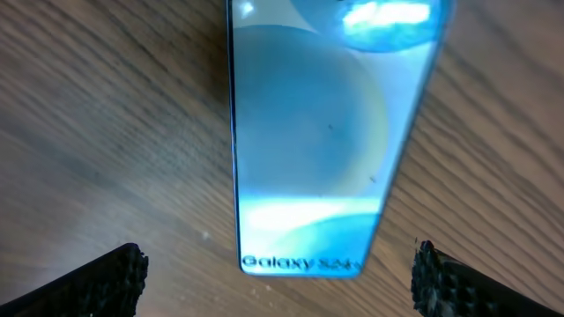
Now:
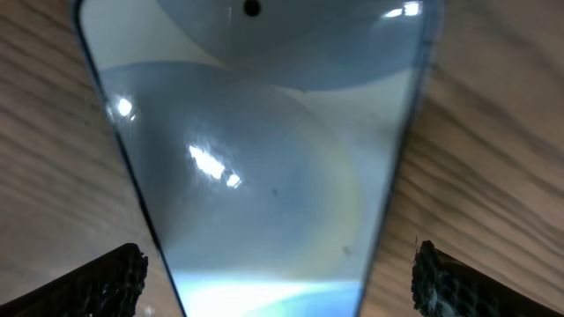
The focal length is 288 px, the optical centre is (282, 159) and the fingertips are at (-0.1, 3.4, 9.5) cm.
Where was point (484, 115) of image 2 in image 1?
[475, 82]
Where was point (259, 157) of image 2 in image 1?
[320, 101]
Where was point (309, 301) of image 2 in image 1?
[338, 224]
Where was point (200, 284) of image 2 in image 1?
[256, 207]
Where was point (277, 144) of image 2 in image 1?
[334, 92]
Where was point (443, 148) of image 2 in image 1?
[446, 105]
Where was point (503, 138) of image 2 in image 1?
[486, 101]
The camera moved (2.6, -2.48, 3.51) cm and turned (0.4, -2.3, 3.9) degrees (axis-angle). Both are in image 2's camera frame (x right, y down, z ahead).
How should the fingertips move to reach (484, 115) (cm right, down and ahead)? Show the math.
Same point in image 1: (475, 82)
Lens distortion: small
Without the rotation = (475, 82) rotated by (-0.4, 2.3, -3.9) degrees = (486, 68)
Parallax in y = 68 - 115 = -47 px
Pixels from centre = 68 - 159 = -91 px
Depth = (focal length * move down - pixels from centre * move ahead) / parallax = (288 * (-2.48) - (-91) * 3.51) / (-47) = (-714.24 - (-319.41)) / (-47) = -394.83 / (-47) = 8.4 cm
Right of the camera = (x - centre x) * depth / focal length = (484 - 282) * 8.4 / 288 = 5.9 cm
Down from the camera = (y - centre y) * depth / focal length = (115 - 159) * 8.4 / 288 = -1.3 cm
Offset = (right, down, depth) - fingertips = (5.9, -1.3, 8.4) - (-0.1, 3.4, 9.5) = (6.0, -4.7, -1.1) cm
Would closing now pinch that exact spot? no
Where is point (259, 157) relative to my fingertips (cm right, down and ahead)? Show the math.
Same point in image 1: (320, 101)
Lens distortion: small
Without the rotation = (320, 101) rotated by (-0.4, 2.3, -3.9) degrees = (328, 100)
Parallax in x = 328 - 259 = 69 px
Pixels from centre = 328 - 282 = 46 px
Depth = (focal length * move right - pixels from centre * move ahead) / parallax = (288 * 2.6 - 46 * 3.51) / 69 = (748.8 - 161.46) / 69 = 587.34 / 69 = 8.5 cm
Right of the camera = (x - centre x) * depth / focal length = (259 - 282) * 8.5 / 288 = -0.7 cm
Down from the camera = (y - centre y) * depth / focal length = (157 - 159) * 8.5 / 288 = -0.1 cm
Offset = (right, down, depth) - fingertips = (-0.7, -0.1, 8.5) - (-0.1, 3.4, 9.5) = (-0.6, -3.5, -1.0) cm
Would closing now pinch that exact spot? no
